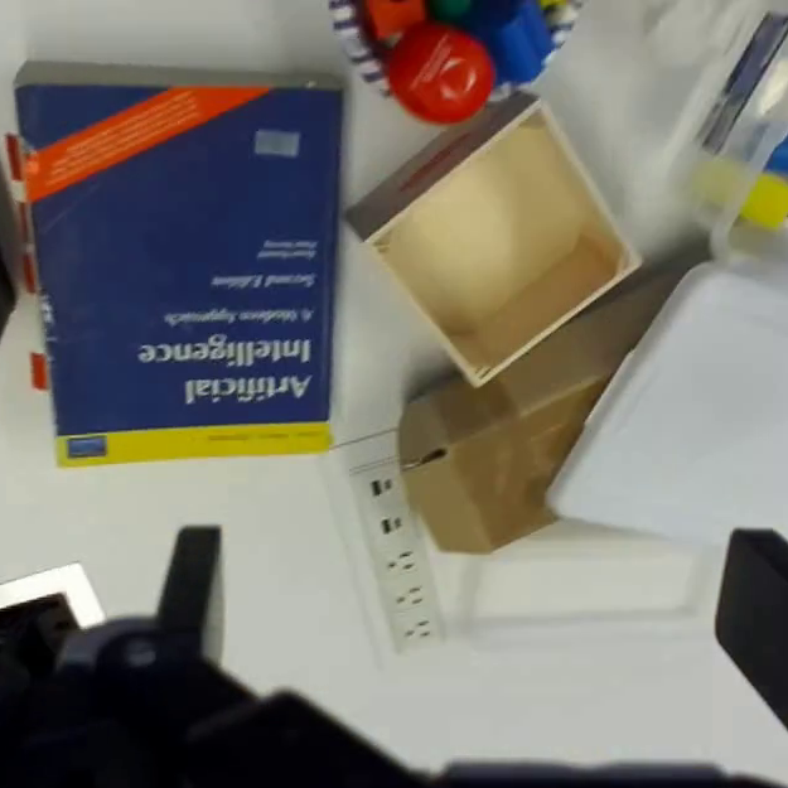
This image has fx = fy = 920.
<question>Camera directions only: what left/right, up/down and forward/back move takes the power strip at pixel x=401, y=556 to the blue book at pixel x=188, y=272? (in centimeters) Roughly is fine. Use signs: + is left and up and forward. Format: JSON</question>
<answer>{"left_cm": 15, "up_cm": 20, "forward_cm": -19}</answer>
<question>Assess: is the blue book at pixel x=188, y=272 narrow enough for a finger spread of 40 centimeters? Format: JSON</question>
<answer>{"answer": true}</answer>
